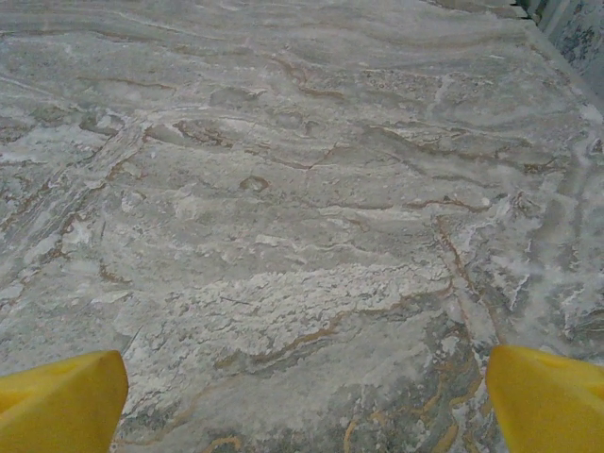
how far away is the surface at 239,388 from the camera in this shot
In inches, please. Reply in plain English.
The distance from the camera to the surface at 239,388 is 5.4 in.
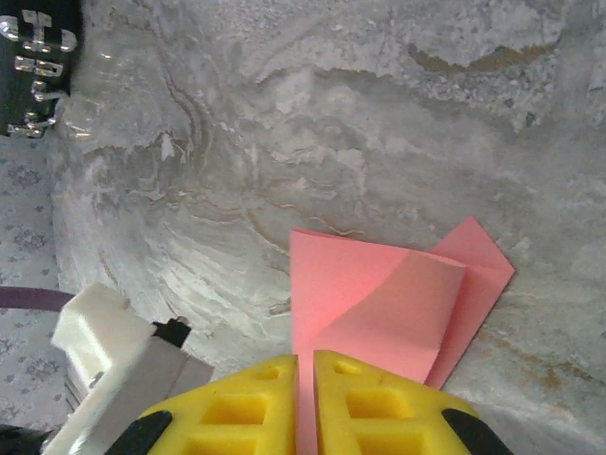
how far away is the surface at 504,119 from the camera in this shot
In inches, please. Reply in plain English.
The distance from the camera to the surface at 504,119 is 3.7 in.
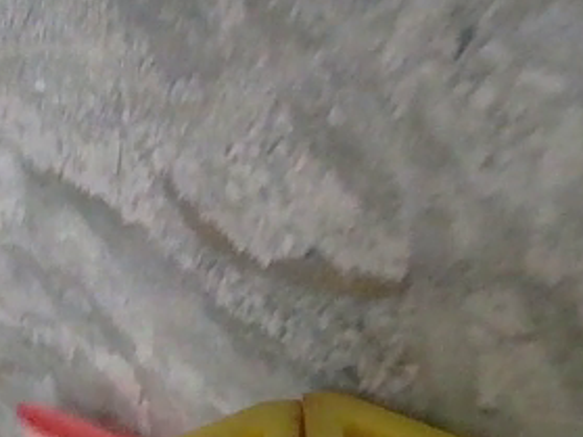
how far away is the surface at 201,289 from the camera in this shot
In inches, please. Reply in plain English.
The distance from the camera to the surface at 201,289 is 4.3 in.
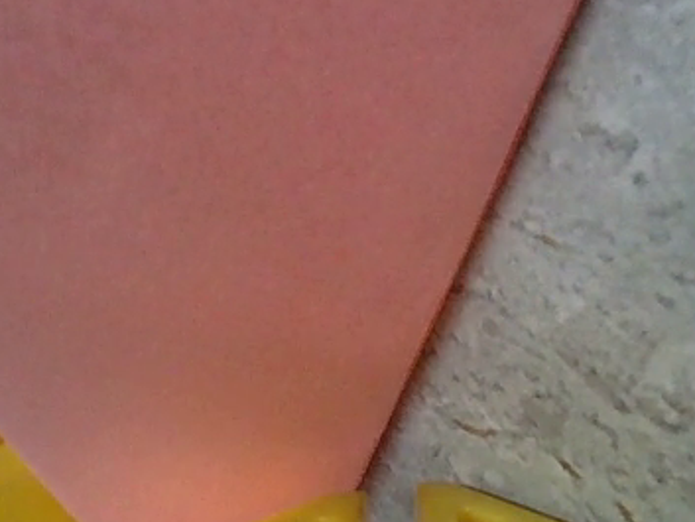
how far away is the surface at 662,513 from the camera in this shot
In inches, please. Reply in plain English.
The distance from the camera to the surface at 662,513 is 2.8 in.
